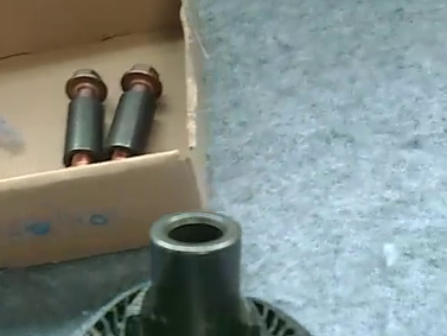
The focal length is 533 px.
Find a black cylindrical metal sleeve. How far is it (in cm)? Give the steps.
Pixel: (196, 286)
Opposite edges: (145, 302), (246, 302)
Apparent size = 246 - 145 = 101 px
True size ≈ 2.0 cm
Distance from the camera = focal length * true size / apparent size = 533 * 2.0 / 101 = 10.6 cm
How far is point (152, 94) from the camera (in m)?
0.26
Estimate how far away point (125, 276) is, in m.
0.21
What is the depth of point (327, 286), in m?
0.20
